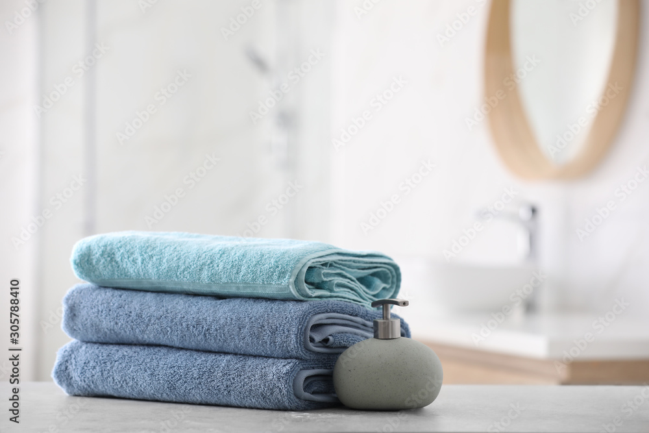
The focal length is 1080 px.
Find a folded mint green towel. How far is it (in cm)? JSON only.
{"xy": [234, 267], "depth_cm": 104.9}
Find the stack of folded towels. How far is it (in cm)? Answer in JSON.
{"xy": [215, 317], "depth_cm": 105.0}
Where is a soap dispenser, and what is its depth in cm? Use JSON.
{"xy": [388, 368], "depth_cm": 101.2}
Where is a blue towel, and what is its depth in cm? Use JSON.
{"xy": [217, 322], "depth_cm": 104.8}
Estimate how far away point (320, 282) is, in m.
1.063
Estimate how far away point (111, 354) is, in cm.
111.4
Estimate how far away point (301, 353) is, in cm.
101.9
